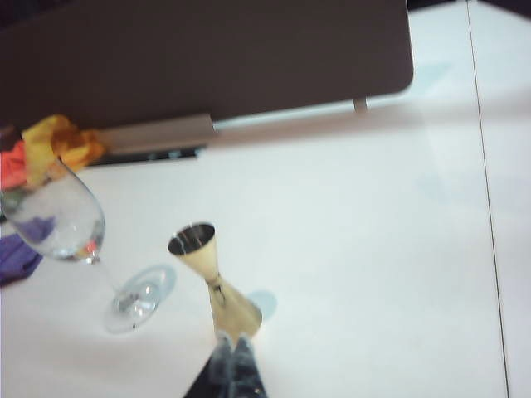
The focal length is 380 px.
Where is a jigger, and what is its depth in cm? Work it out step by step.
Pixel: (236, 317)
Opposite edges: (185, 227), (242, 332)
Apparent size = sqrt((242 - 185)**2 + (332 - 227)**2) = 119 px
True size ~ 12.0 cm
Distance = focal length * true size / apparent size = 380 * 12.0 / 119 = 38.3 cm
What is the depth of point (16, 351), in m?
0.47
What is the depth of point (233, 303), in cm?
36.6
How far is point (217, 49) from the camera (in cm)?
74.2
